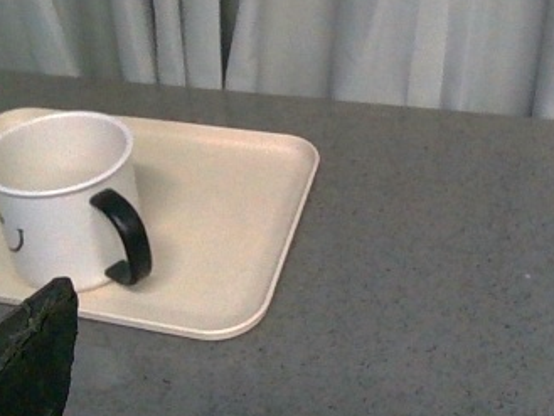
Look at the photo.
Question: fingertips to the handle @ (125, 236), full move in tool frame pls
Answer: Left: 111 mm; down: 170 mm; forward: 239 mm

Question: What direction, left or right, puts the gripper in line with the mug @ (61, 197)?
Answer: Left

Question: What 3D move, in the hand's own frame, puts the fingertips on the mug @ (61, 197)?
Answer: Left: 145 mm; down: 145 mm; forward: 242 mm

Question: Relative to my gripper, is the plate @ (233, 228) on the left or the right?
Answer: Left

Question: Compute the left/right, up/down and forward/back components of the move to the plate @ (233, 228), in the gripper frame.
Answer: Left: 58 mm; down: 226 mm; forward: 322 mm

